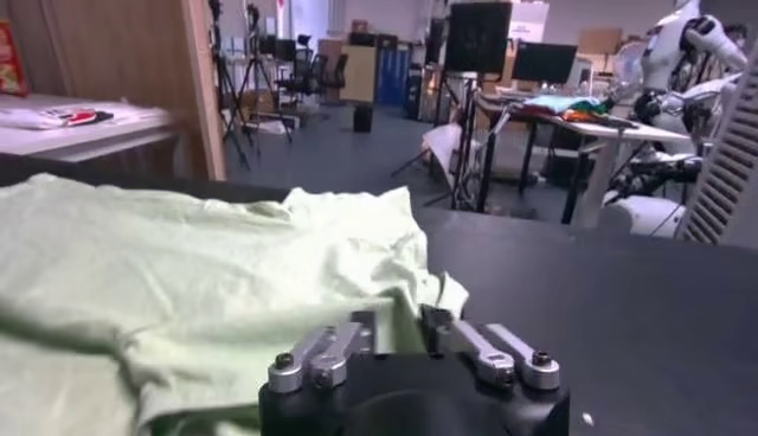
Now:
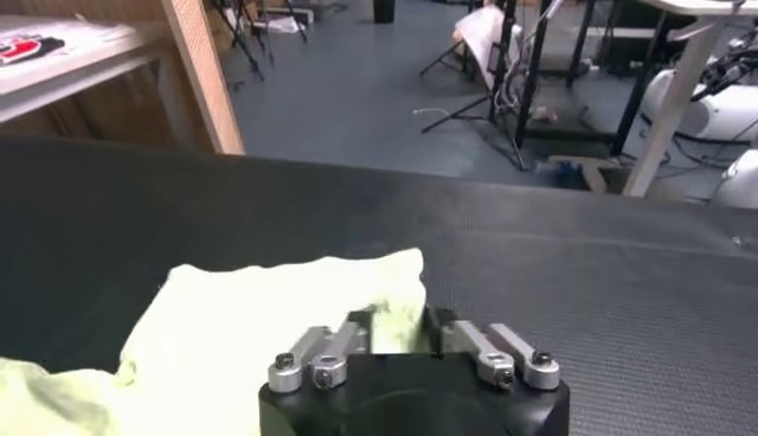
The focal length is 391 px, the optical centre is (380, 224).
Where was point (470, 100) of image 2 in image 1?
[435, 196]
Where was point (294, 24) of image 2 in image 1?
[281, 127]
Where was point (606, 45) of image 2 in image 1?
[551, 162]
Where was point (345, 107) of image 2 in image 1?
hidden
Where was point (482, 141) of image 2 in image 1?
hidden
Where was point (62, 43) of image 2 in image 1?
[111, 115]
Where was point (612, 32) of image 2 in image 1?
[554, 152]
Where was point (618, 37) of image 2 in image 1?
[559, 156]
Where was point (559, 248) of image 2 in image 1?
[467, 235]
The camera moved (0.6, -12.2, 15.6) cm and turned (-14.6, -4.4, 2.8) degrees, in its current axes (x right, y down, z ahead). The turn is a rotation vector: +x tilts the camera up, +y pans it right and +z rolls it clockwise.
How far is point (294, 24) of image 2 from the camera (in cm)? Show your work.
In image 1: (281, 127)
Lens distortion: small
With the camera's turn undone = (281, 127) rotated by (14.6, 4.4, -2.8) degrees = (297, 19)
Disparity in y = 19 - 24 = -5 px, too small to triangulate
Depth by eye ≈ 422.1 cm
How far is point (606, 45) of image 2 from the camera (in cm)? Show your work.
In image 1: (551, 162)
Lens distortion: small
With the camera's turn undone = (551, 162) rotated by (14.6, 4.4, -2.8) degrees = (598, 38)
Disparity in x = 598 - 606 = -8 px, too small to triangulate
Depth by eye ≈ 297.5 cm
